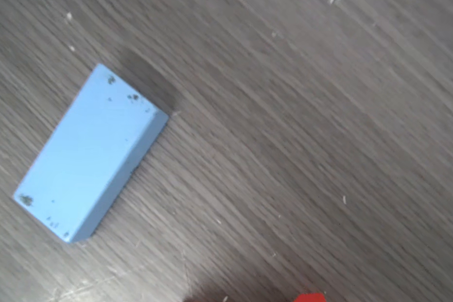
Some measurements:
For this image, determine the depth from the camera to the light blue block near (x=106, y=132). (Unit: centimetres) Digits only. 12.2
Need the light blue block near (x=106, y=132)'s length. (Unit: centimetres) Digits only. 5.9
